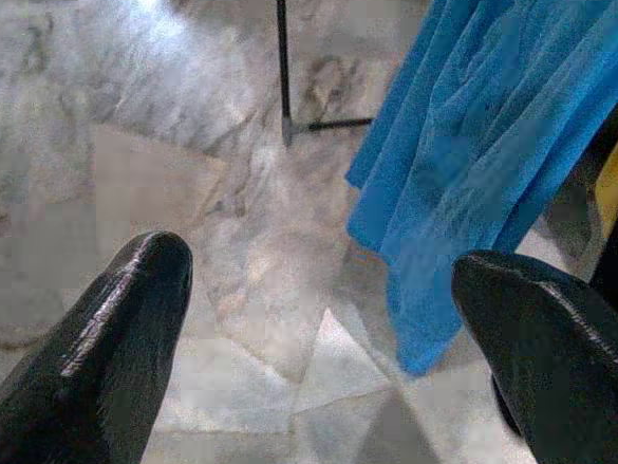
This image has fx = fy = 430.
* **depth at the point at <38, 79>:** 36.6 inches
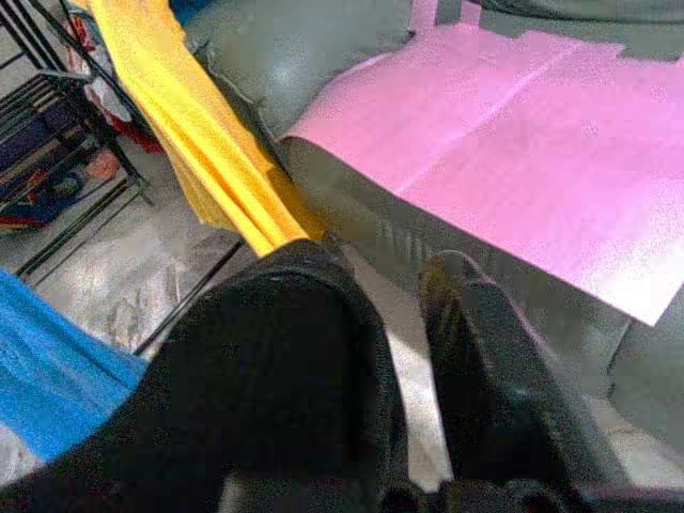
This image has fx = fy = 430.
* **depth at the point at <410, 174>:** 21.3 inches
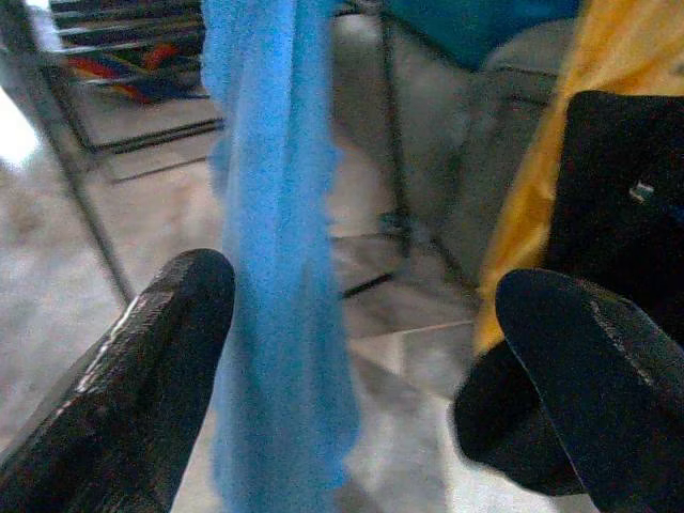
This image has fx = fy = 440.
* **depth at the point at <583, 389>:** 2.9 inches
